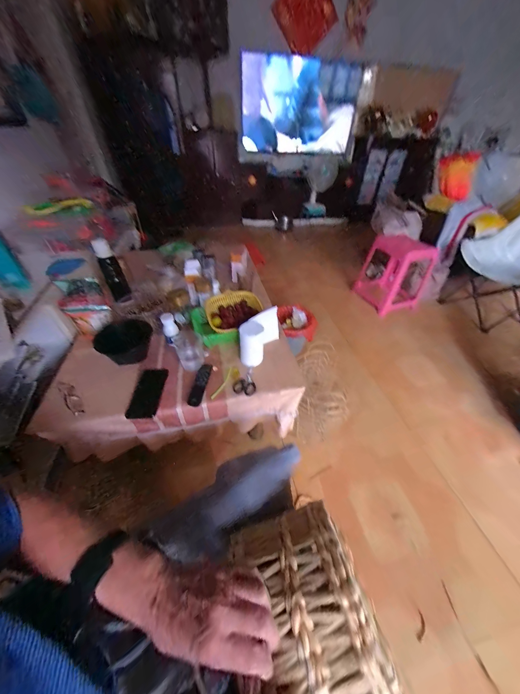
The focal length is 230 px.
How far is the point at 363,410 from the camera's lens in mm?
1201

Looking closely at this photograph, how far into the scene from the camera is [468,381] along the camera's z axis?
121.0 cm

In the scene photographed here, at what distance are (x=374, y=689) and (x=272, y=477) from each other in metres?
0.27

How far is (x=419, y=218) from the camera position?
2.01 m

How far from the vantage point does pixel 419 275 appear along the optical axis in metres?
1.84

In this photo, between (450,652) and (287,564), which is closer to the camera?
(287,564)

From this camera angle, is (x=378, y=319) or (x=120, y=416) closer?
(x=120, y=416)

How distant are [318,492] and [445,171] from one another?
2722 mm

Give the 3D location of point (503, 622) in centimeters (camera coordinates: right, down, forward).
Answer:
(63.1, 71.4, 60.3)

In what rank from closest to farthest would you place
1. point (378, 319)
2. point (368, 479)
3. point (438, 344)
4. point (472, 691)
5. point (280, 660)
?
1. point (280, 660)
2. point (472, 691)
3. point (368, 479)
4. point (438, 344)
5. point (378, 319)

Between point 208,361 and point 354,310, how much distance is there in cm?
135.4

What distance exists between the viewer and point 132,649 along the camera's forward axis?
0.944 feet

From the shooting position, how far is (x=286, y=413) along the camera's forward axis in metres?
0.73

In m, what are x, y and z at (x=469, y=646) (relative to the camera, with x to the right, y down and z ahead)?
(0.549, 0.784, 0.610)

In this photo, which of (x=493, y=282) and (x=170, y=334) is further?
(x=493, y=282)

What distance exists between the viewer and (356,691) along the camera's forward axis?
0.26 metres

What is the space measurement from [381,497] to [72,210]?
6.766 feet

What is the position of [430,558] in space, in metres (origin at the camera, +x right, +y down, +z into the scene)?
(0.533, 0.662, 0.728)

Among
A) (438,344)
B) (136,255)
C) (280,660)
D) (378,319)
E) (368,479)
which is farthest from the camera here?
(378,319)

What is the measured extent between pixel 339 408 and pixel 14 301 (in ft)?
3.58

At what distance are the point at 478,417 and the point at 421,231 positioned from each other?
167.9cm

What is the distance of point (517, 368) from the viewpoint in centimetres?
136.4

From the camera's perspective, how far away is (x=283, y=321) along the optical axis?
1338mm
